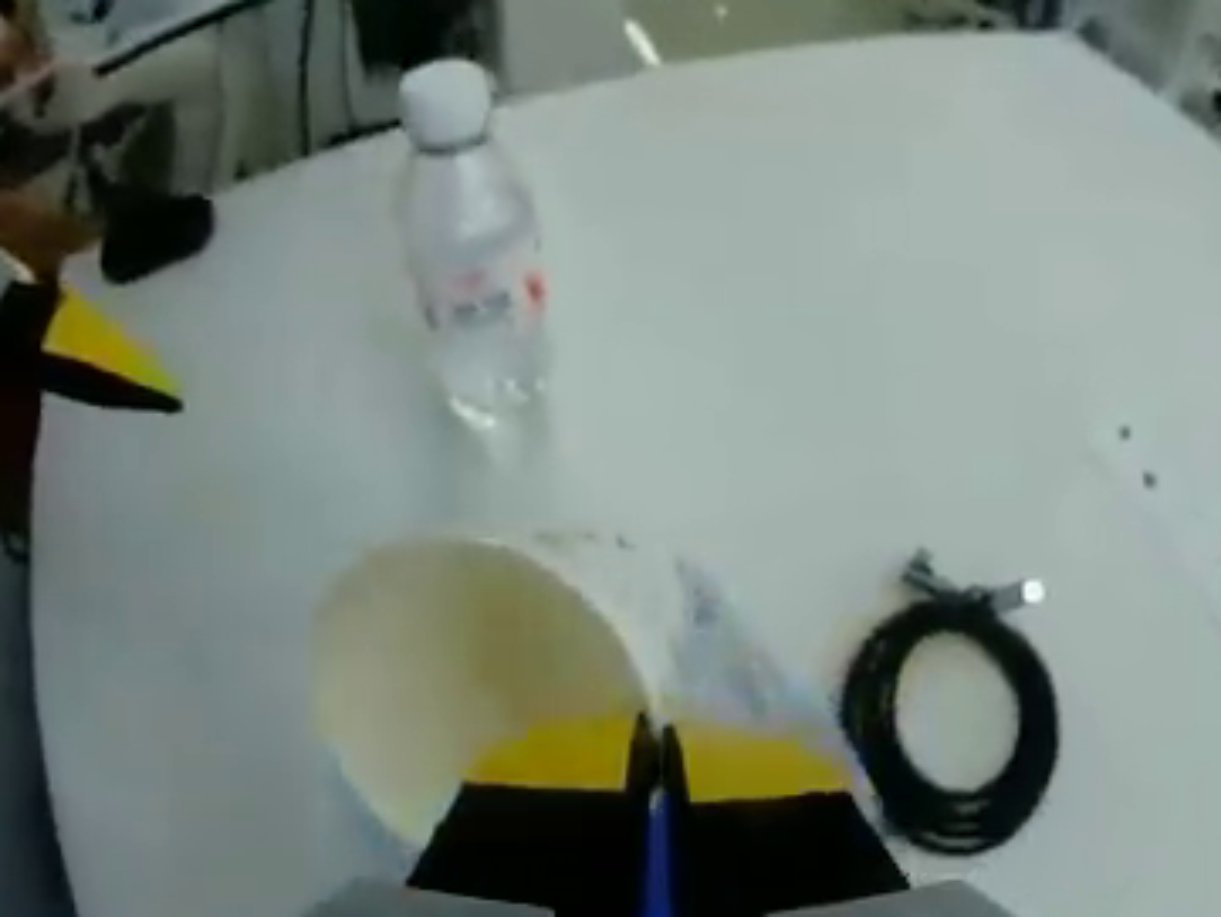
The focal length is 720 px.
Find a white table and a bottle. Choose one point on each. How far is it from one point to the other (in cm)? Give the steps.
White table: pixel (908, 387), depth ≈ 38.0 cm
Bottle: pixel (475, 285), depth ≈ 27.4 cm
Difference across the image ≈ 21.4 cm
Depth difference = 38.0 - 27.4 = 10.6 cm
Straight-line distance = √(difference across the image² + depth difference²) = √(21.4² + 10.6²) = 23.9 cm
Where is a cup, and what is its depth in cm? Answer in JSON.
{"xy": [475, 678], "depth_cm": 12.7}
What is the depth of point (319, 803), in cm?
23.5
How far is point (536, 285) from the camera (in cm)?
30.0
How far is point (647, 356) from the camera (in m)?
0.386
